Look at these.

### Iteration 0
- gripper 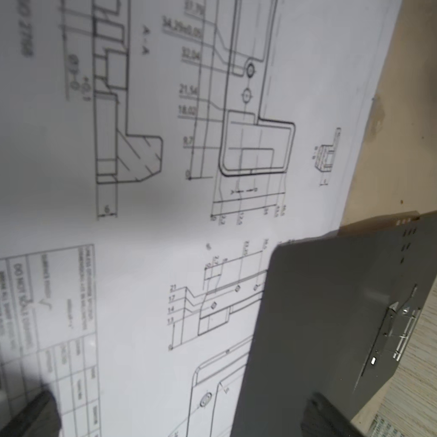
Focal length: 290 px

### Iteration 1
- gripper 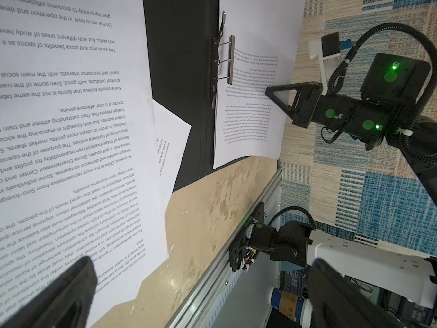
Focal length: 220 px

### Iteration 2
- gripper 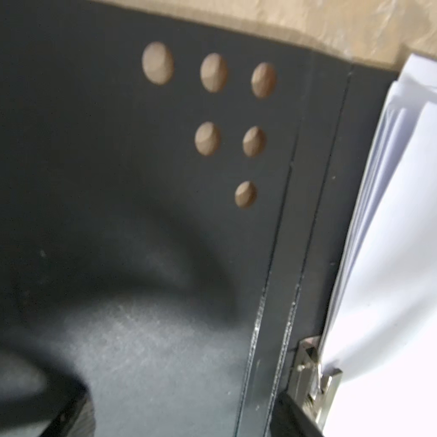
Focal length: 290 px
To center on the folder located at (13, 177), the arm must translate left.
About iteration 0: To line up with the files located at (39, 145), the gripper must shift left.
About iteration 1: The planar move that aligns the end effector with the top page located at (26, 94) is 126 mm left and 50 mm up.
